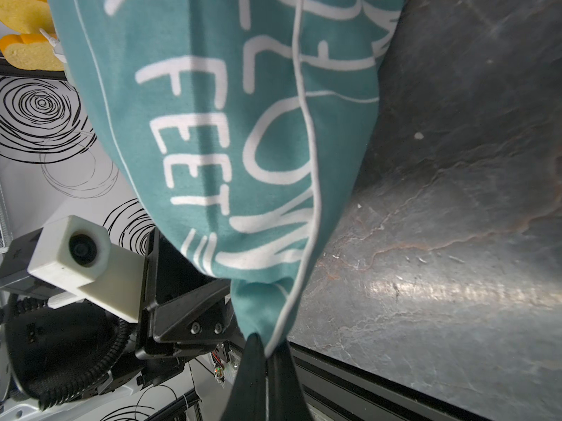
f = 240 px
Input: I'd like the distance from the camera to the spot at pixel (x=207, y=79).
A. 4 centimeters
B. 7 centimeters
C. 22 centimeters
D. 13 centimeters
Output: B. 7 centimeters
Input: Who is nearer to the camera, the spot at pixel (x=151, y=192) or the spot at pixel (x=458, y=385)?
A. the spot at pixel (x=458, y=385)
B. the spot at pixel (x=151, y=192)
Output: B. the spot at pixel (x=151, y=192)
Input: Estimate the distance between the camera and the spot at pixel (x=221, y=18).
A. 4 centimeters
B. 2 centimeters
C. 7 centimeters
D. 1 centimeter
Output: C. 7 centimeters
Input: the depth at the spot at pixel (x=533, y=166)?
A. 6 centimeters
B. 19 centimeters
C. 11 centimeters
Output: C. 11 centimeters
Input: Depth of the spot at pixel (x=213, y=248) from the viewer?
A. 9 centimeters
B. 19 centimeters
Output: A. 9 centimeters
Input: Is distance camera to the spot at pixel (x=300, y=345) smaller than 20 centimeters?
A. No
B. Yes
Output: A. No
